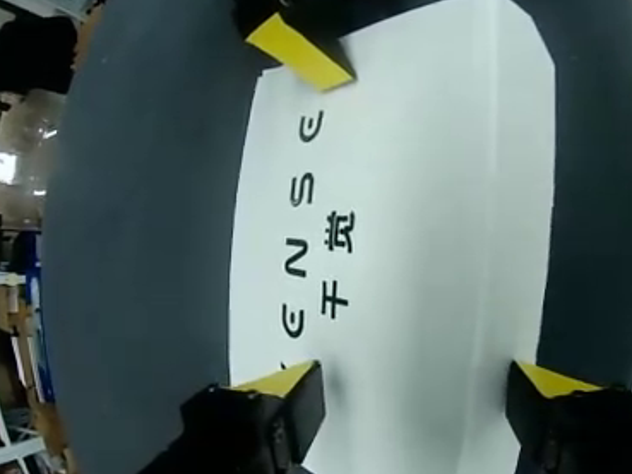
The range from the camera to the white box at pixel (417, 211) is 10 cm.
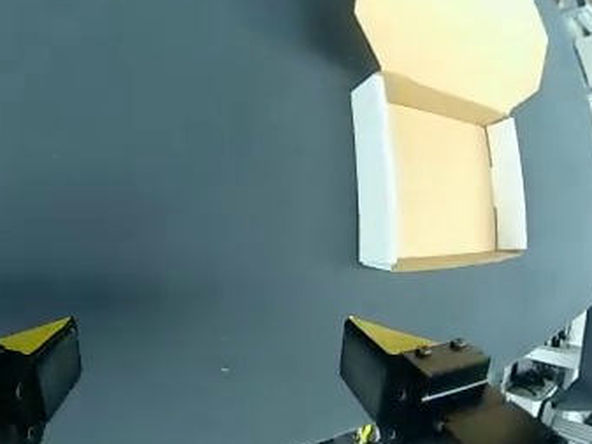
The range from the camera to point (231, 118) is 26 cm.
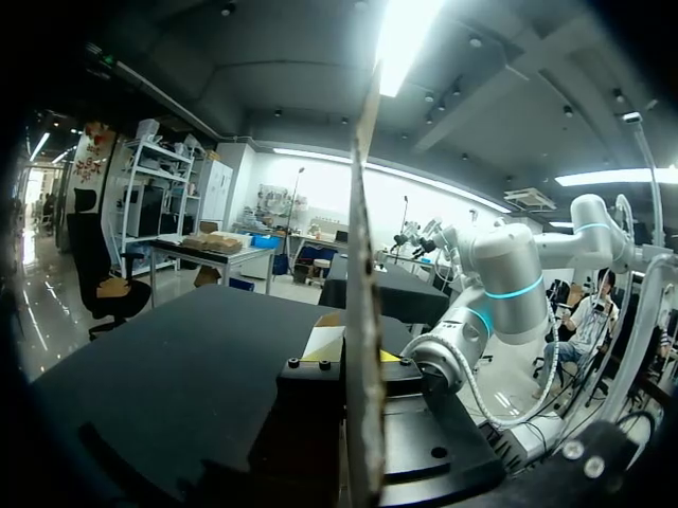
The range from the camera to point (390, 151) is 418 cm.
